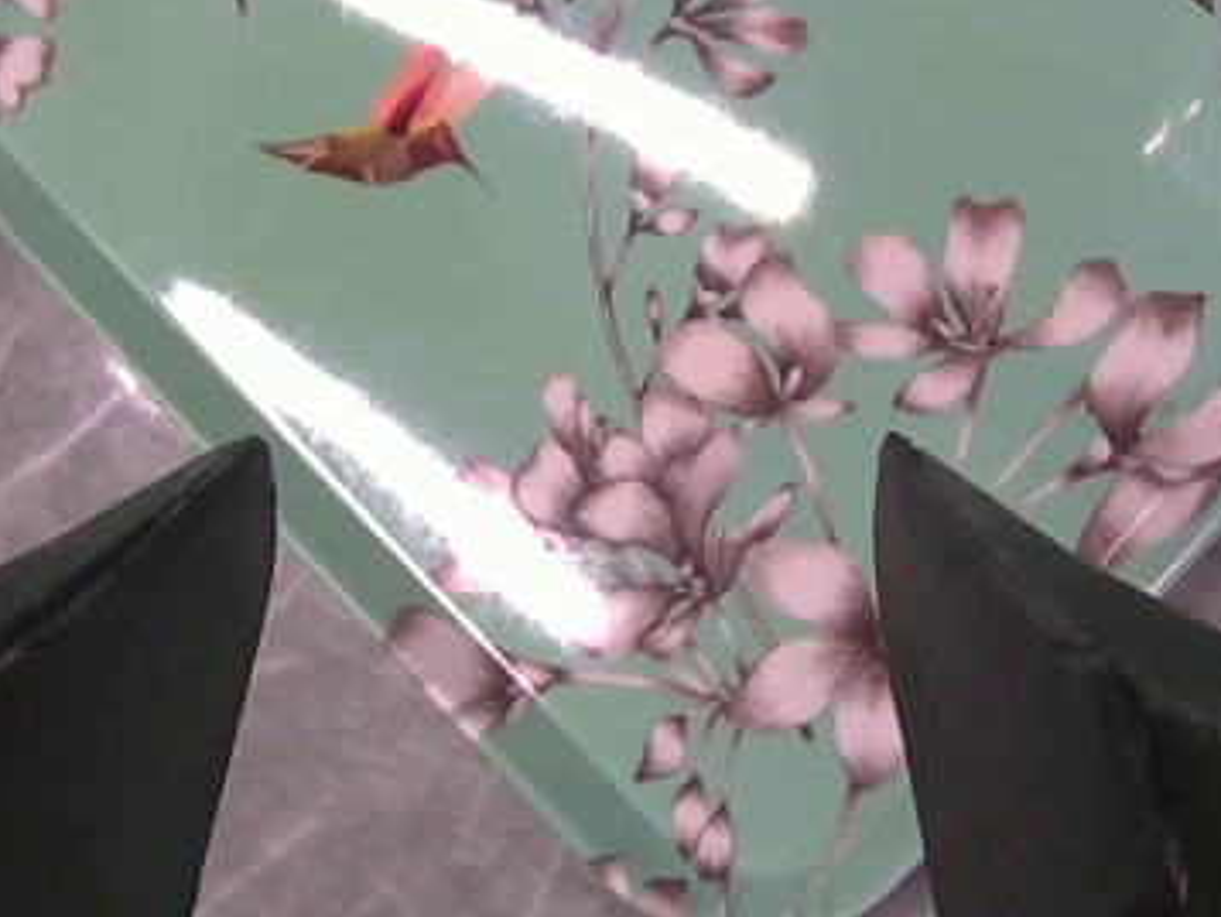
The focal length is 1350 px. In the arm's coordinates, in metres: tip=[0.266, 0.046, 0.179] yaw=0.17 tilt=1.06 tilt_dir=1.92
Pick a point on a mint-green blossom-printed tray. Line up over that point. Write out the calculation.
Mint-green blossom-printed tray: pixel (501, 25)
Spot straight below the gripper: (818, 504)
Gap right in the picture: about -0.079 m
Gap up in the picture: about 0.121 m
Picture right, in the arm's axes = (cos(yaw), sin(yaw)) = (cos(0.17), sin(0.17)) = (0.986, 0.169)
Picture up, in the arm's axes = (-sin(yaw), cos(yaw)) = (-0.169, 0.986)
Move = gap right * picture right + gap up * picture up = -0.079 * (0.986, 0.169) + 0.121 * (-0.169, 0.986) = (-0.098, 0.106) m
Target = tip + move = (0.266, 0.046) + (-0.098, 0.106) = (0.168, 0.152) m
Length of the move = sqrt((-0.098)^2 + 0.106^2) = 0.144 m
Lined up before the move (within 0.02 m)? 0.144 >= 0.02, so no
